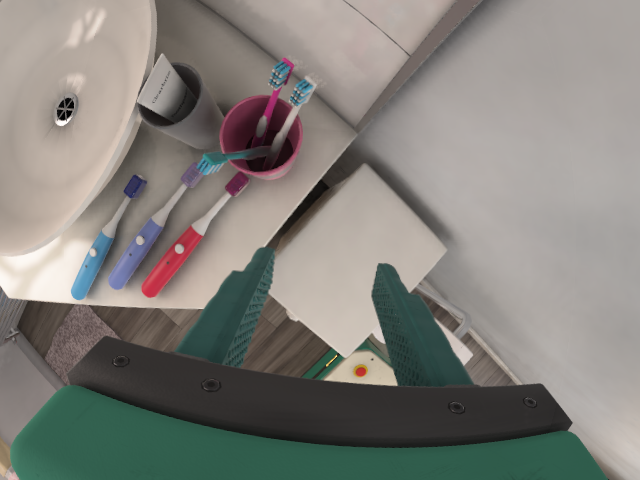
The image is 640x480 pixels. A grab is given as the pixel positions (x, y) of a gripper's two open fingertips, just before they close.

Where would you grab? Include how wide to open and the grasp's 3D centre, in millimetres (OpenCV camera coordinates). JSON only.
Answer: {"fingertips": [[182, 224], [206, 248]], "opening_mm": 44, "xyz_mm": [-162, -5, 397]}

